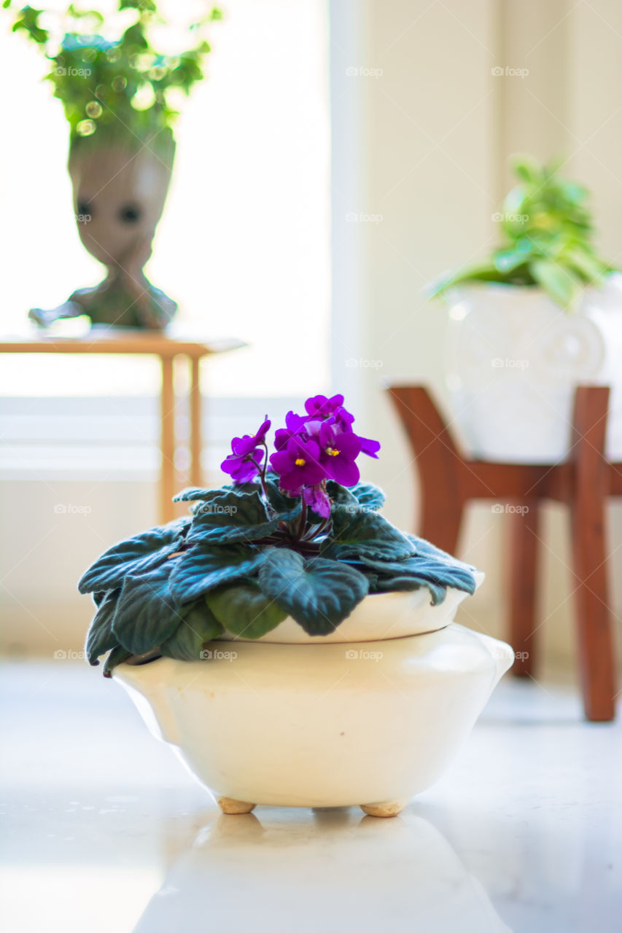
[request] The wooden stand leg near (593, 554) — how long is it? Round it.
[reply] 27 centimetres.
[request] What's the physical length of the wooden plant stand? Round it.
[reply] 32 centimetres.
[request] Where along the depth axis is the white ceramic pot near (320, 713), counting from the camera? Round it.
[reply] 88 centimetres.
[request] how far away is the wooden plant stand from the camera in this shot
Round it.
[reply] 128 centimetres.
